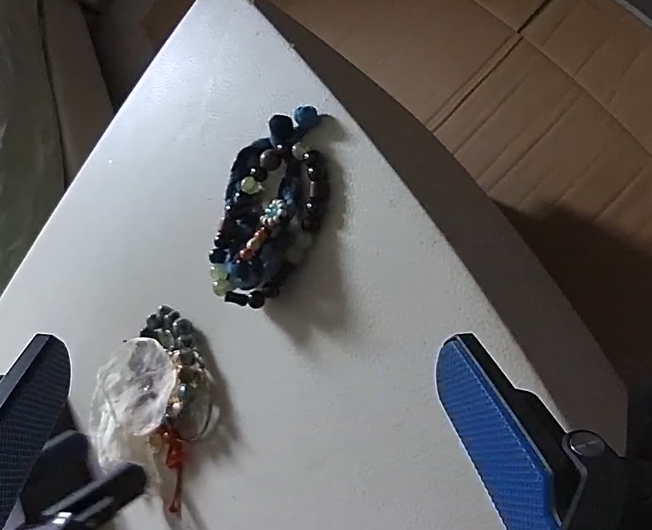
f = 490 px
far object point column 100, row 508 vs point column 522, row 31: Point column 522, row 31.
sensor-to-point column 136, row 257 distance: 29.3 centimeters.
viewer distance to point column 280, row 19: 26.7 centimeters.
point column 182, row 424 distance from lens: 24.5 centimeters.
